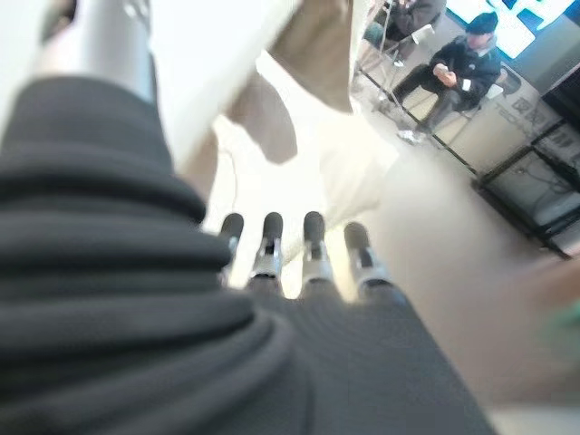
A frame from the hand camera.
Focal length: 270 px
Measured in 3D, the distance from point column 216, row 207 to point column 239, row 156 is 10.2 cm.
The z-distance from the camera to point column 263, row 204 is 46.0 cm.
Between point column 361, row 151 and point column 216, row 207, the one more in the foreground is point column 216, row 207.
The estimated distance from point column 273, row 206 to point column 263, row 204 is 2.8 cm.
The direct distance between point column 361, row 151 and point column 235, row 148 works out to 49.2 cm.
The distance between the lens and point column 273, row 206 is 48.1 cm.
